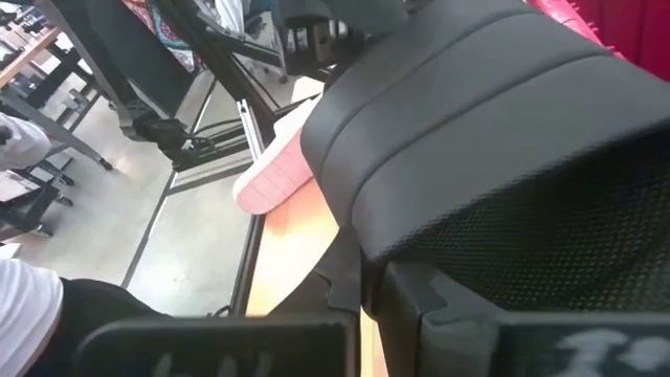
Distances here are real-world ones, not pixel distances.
Operator: What is the Euclidean distance between point 380,322 and point 214,63? Answer in a sentence.
Robot: Measured point to point, point 380,322 and point 214,63 are 578 mm apart.
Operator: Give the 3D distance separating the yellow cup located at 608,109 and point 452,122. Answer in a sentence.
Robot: I can't find the yellow cup in this picture.
Operator: Find the distance between the wide strap located at 472,136 and the camera. Answer in a sentence.
Robot: Measured from the camera, the wide strap located at 472,136 is 85 mm away.
